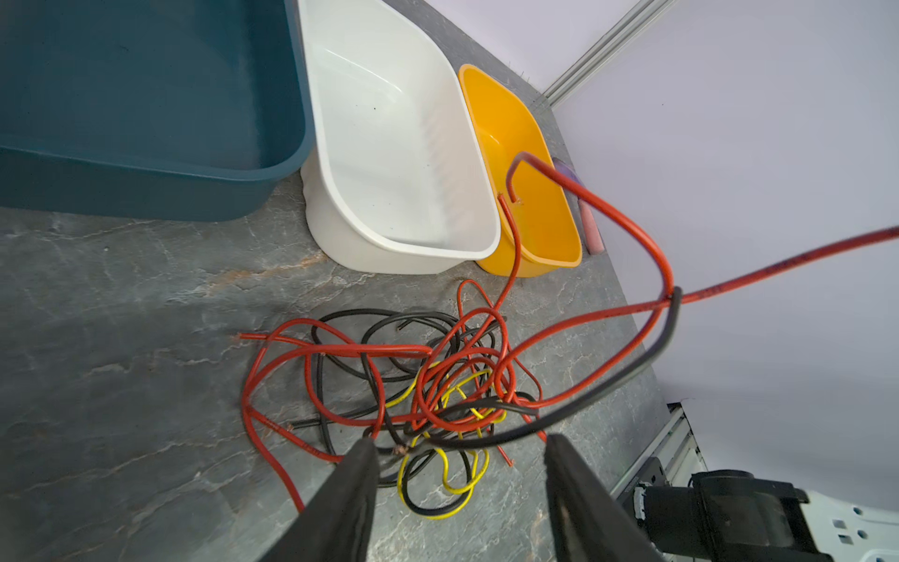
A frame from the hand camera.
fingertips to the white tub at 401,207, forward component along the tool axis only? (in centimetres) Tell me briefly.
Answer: Approx. 24.0 cm.
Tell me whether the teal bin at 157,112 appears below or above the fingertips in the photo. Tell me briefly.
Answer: The teal bin at 157,112 appears above the fingertips in the photo.
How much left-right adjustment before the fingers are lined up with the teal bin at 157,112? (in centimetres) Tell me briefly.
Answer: Roughly 18.2 cm left.
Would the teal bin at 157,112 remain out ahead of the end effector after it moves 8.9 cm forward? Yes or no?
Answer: Yes.
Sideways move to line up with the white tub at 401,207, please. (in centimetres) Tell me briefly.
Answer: Should be 4.9 cm left.
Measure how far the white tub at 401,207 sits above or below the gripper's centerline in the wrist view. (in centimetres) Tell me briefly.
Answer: Should be 0.6 cm up.
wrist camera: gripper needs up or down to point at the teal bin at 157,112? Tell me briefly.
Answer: Looks like up.
